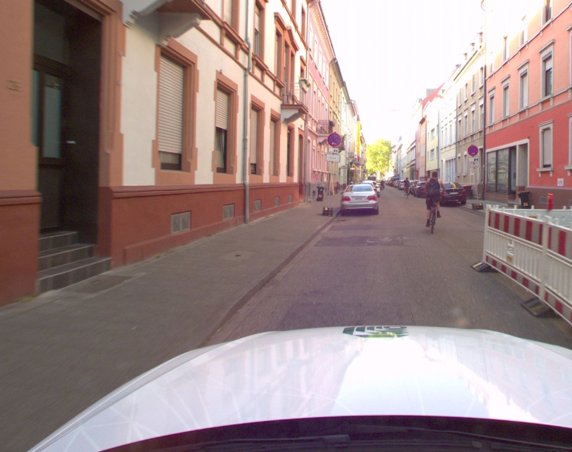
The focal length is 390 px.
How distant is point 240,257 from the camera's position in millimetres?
7702

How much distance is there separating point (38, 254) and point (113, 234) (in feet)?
4.29

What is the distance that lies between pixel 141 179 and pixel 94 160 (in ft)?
2.87

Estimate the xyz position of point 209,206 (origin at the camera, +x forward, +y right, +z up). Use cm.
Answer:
(993, -170, 49)

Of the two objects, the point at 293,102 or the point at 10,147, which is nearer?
the point at 10,147

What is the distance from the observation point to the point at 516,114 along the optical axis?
1927 centimetres

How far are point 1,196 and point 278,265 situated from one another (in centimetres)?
373

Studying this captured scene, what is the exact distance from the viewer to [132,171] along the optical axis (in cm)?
705

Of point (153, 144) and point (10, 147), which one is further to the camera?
point (153, 144)

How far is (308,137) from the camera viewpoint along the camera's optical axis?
22446mm

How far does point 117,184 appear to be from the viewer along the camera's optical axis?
668 cm

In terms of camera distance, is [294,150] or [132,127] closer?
[132,127]

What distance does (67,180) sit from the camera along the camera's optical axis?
6625 mm

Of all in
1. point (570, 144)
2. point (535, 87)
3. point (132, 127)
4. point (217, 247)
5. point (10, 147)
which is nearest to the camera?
point (10, 147)

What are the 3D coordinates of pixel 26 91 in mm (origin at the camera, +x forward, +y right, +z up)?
(4999, -2838, 1538)

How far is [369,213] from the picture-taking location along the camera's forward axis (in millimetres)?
17445

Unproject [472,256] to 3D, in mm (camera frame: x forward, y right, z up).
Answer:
(7252, 3674, -627)

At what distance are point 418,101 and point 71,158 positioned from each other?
241 feet

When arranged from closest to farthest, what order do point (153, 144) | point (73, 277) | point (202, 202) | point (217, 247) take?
1. point (73, 277)
2. point (153, 144)
3. point (217, 247)
4. point (202, 202)

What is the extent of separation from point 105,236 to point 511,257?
602 centimetres

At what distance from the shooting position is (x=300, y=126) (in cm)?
2064

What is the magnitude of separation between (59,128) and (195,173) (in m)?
2.99

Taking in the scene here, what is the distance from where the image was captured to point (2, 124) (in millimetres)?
4793
